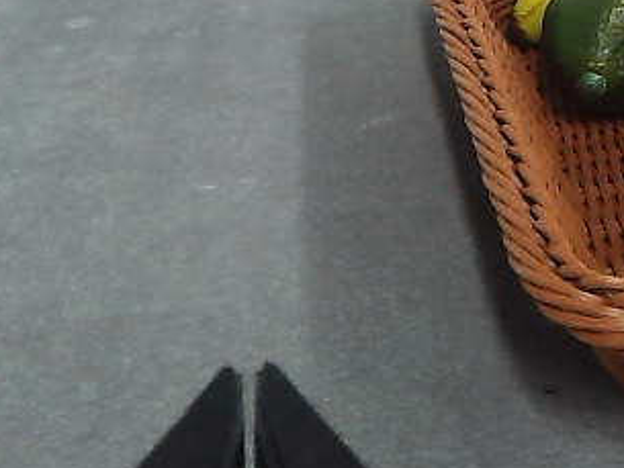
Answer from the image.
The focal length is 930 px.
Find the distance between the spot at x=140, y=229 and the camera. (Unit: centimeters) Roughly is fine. 36 centimeters
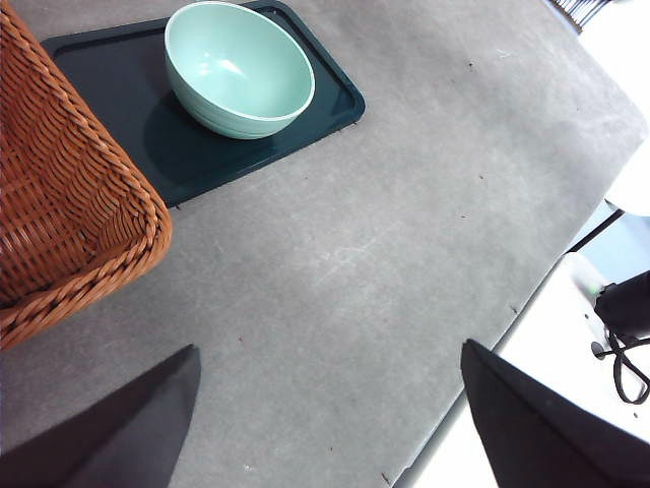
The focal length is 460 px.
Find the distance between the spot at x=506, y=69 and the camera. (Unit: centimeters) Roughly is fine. 68 centimeters
